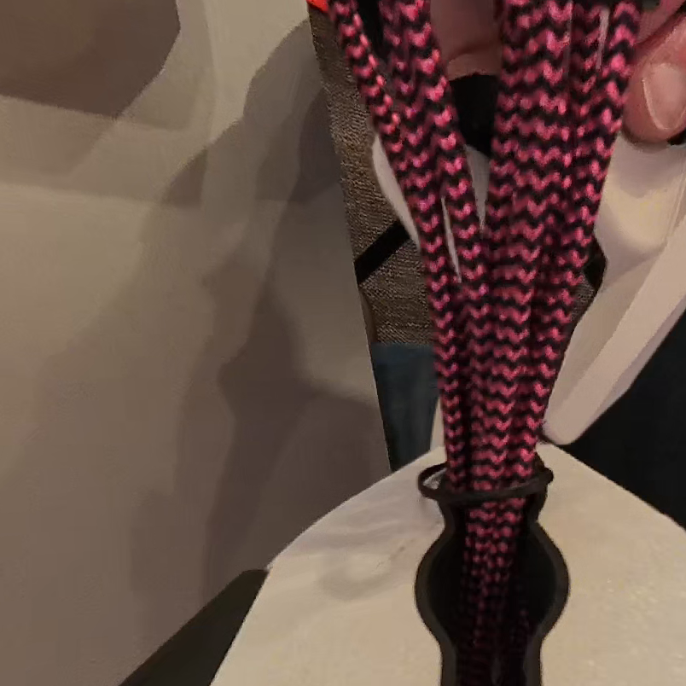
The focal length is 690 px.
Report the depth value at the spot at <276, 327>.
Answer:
Looks like 33.6 centimeters.
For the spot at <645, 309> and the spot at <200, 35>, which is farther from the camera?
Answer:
The spot at <200, 35>, it's more distant.
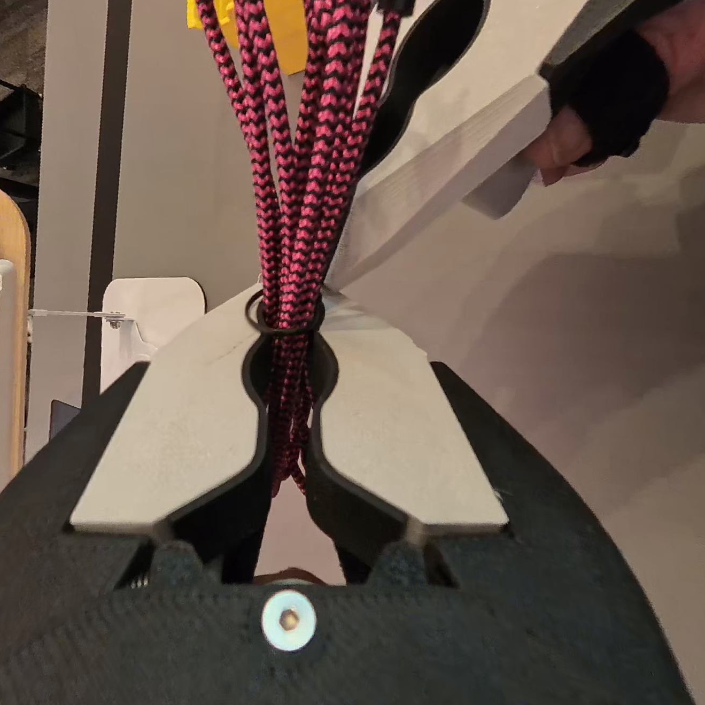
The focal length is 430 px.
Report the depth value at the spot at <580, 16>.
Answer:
Looks like 8.9 centimeters.
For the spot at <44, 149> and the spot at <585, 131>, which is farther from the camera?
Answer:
The spot at <44, 149>, it's more distant.
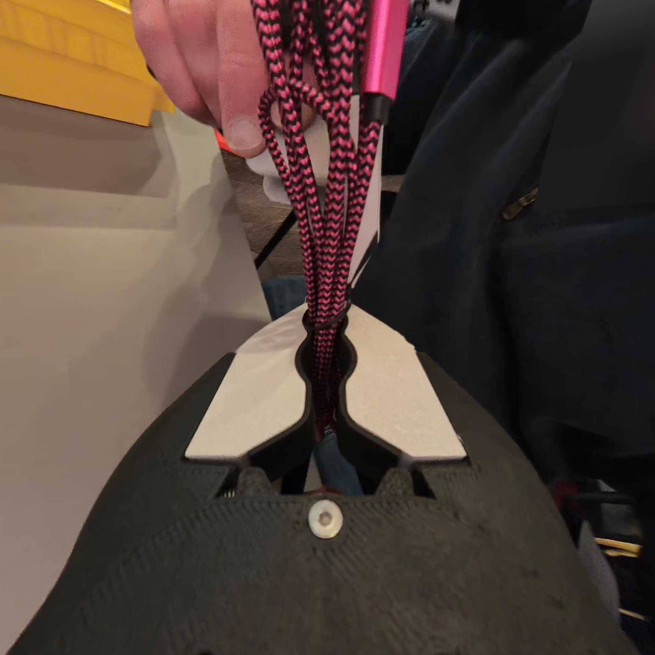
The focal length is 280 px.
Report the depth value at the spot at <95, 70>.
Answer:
Looks like 22.6 centimeters.
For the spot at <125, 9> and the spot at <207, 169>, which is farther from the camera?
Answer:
The spot at <207, 169>, it's more distant.
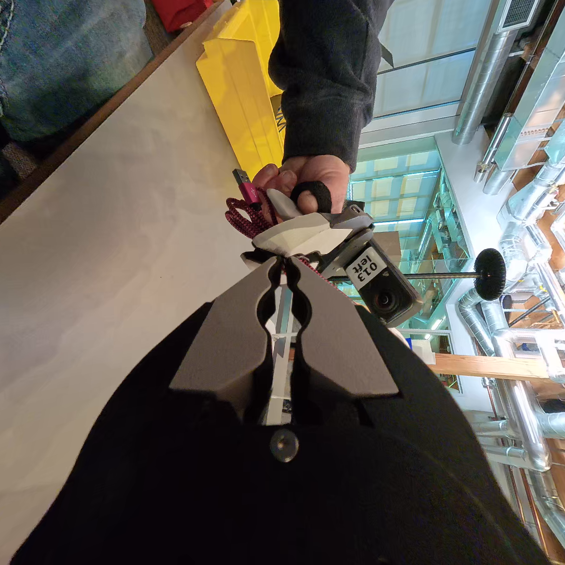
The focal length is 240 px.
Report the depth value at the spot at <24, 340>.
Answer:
Looks like 16.8 centimeters.
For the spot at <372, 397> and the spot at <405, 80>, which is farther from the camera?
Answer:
The spot at <405, 80>, it's more distant.
